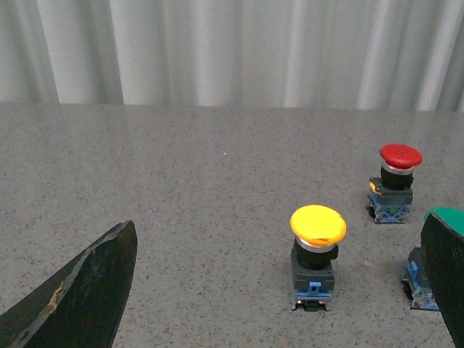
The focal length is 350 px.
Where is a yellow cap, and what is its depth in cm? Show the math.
Location: (317, 224)
Edge pixels: (291, 225), (345, 225)
Size in pixels = 345 - 291 = 54 px
Actual size: about 3.8 cm
Depth = focal length * actual size / size in pixels = 350 * 3.8 / 54 = 24.6 cm
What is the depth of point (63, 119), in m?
0.600
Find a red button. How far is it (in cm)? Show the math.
Location: (400, 156)
Edge pixels: (382, 156), (422, 156)
Size in pixels = 422 - 382 = 40 px
Actual size: about 3.7 cm
Depth = focal length * actual size / size in pixels = 350 * 3.7 / 40 = 32.4 cm
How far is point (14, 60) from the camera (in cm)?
65.8
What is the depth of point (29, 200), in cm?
38.8
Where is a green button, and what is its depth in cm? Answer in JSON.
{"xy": [461, 221], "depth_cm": 24.0}
